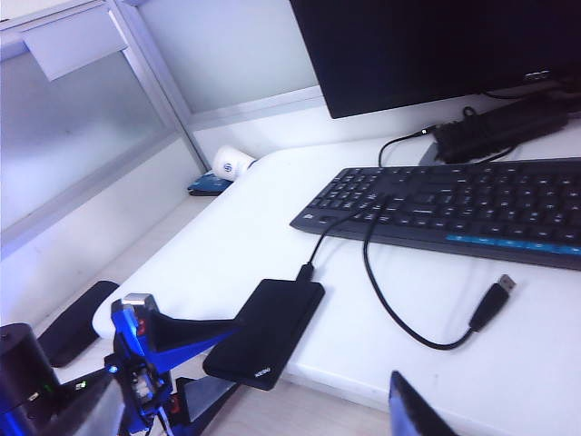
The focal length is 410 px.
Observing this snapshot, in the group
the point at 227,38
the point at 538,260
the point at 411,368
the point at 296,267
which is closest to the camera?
the point at 411,368

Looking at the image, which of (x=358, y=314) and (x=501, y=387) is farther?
(x=358, y=314)

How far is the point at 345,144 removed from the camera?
728mm

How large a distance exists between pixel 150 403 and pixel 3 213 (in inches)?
21.00

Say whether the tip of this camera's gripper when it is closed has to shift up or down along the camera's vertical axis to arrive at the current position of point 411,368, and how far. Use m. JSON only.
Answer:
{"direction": "down", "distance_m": 0.078}

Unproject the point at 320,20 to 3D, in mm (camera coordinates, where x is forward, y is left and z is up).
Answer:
(540, -32, 256)

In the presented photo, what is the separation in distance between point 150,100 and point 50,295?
0.447 meters

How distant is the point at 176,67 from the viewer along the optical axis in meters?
0.885

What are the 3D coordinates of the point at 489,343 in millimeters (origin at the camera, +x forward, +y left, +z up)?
(307, -143, -94)

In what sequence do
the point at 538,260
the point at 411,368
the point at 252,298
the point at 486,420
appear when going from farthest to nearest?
the point at 252,298
the point at 538,260
the point at 411,368
the point at 486,420

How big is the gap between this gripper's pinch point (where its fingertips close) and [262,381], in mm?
272

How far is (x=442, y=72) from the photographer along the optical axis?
0.495 meters

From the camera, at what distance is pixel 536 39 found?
0.421 meters

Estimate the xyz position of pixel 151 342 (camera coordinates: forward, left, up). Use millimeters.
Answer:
(330, 115, -100)

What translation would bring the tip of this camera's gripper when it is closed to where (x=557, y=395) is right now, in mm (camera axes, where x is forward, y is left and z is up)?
(163, -173, -75)

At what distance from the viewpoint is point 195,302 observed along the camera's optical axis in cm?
49.7

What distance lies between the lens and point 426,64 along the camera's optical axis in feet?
1.637

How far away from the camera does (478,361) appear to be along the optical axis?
29.9 centimetres

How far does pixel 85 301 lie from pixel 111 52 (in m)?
0.492

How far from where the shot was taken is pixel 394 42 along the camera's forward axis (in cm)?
50.3

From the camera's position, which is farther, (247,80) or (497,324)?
(247,80)

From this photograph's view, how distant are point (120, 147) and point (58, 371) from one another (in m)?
0.456

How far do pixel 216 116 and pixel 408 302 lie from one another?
66.0 cm

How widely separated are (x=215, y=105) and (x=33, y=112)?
338 mm

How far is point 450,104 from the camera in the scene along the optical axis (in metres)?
0.607

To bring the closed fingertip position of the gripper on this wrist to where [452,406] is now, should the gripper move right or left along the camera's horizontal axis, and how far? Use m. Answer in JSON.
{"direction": "right", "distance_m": 0.115}
